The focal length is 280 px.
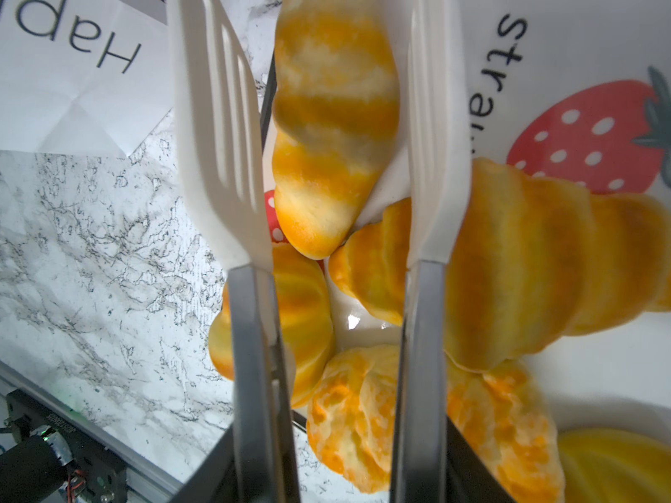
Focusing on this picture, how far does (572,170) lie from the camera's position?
117 millimetres

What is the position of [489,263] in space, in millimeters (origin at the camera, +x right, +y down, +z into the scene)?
(51, 4, 92)

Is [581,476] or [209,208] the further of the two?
[581,476]

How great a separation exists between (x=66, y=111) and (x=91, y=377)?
265 millimetres

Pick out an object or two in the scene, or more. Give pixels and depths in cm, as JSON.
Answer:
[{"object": "white strawberry-printed tray", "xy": [586, 53], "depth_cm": 10.7}, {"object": "striped golden-orange oval roll", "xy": [333, 126], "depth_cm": 11.5}, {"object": "crusty round bun", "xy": [355, 418], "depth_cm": 13.9}, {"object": "ridged croissant", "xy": [543, 269], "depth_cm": 8.9}]

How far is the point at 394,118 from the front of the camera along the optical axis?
121 mm

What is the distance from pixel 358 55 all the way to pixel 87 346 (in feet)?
1.177

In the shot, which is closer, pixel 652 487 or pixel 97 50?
pixel 652 487

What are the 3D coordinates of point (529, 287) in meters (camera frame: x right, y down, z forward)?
(0.063, 0.011, 0.090)

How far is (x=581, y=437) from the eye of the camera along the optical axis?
129mm

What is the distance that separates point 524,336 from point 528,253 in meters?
0.028

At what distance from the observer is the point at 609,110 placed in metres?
0.108

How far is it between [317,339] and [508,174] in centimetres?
11.3

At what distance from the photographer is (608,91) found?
4.21 inches

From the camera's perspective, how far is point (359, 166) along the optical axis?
0.124 meters

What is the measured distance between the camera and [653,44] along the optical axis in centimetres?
10.0

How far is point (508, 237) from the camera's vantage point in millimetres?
92

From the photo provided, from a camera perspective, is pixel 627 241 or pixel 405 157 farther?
pixel 405 157
